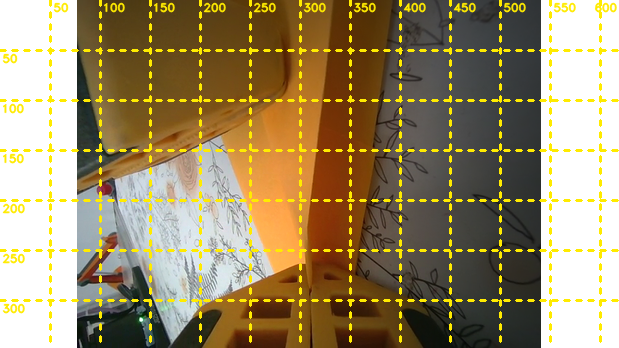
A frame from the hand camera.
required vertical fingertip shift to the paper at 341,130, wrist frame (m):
up by 0.05
